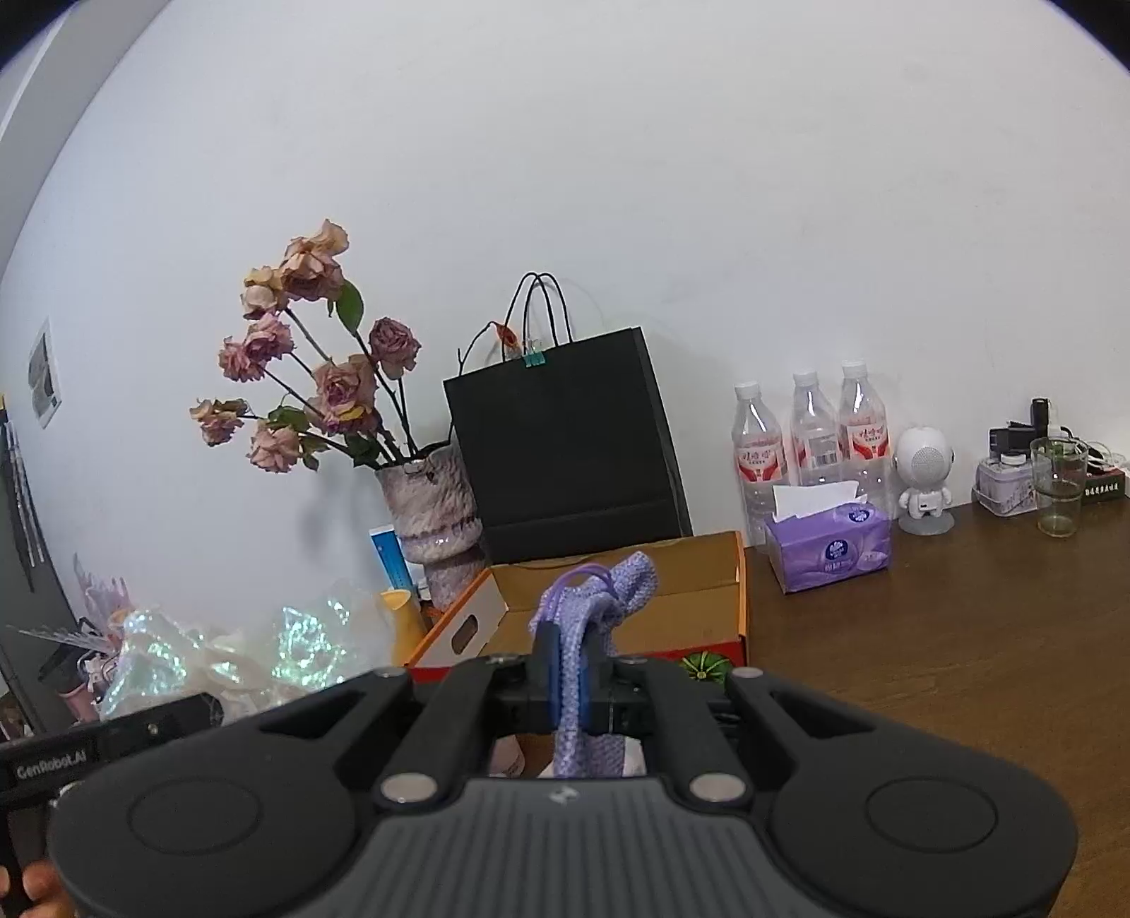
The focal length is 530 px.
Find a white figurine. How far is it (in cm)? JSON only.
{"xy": [924, 457], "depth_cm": 54.6}
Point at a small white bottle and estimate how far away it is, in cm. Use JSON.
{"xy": [865, 441], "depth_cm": 57.9}
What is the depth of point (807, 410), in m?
0.61
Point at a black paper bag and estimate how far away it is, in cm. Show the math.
Pixel: (566, 448)
Opposite edges: (470, 480), (668, 428)
Size in the image = sqrt((668 - 470)^2 + (480 - 428)^2) = 205 px
Actual size: about 26.0 cm
Distance from the camera = focal length * actual size / size in the image = 530 * 26.0 / 205 = 67.2 cm
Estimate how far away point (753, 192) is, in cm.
55.8
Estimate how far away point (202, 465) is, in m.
1.00
